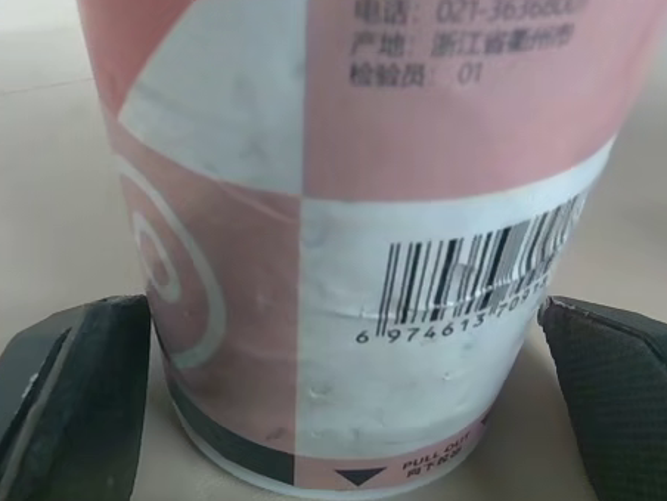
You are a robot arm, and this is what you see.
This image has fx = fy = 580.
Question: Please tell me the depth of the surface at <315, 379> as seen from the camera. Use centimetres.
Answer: 6.8 cm

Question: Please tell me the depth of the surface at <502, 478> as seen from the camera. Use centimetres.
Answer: 9.2 cm

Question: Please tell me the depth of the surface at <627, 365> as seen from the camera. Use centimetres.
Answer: 7.7 cm

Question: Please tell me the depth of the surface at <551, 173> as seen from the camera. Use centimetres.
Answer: 5.8 cm

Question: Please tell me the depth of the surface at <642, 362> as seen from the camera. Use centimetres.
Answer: 7.4 cm

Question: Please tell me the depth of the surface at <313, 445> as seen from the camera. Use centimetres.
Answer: 7.6 cm

